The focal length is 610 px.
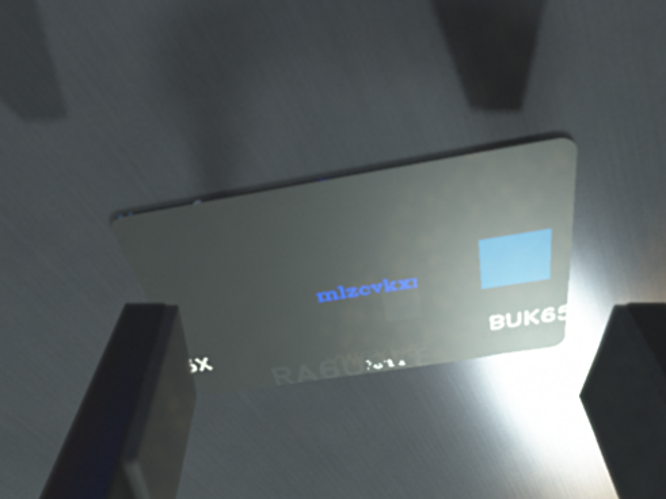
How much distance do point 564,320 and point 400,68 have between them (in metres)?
0.069

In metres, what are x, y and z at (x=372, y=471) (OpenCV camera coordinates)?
(0.011, 0.062, 0.171)

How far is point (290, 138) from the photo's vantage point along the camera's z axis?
0.106 metres

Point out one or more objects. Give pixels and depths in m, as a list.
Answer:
- card (366,267): 0.123 m

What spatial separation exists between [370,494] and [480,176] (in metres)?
0.110

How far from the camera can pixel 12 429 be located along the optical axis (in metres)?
0.157

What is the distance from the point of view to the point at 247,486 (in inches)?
6.90

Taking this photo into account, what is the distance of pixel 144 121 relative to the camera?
0.103 m

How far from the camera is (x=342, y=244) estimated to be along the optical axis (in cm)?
11.9

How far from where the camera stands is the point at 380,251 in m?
0.121

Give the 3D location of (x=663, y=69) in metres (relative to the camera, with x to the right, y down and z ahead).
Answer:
(0.053, -0.029, 0.099)

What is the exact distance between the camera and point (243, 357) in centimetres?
13.9

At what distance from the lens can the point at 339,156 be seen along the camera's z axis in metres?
0.108
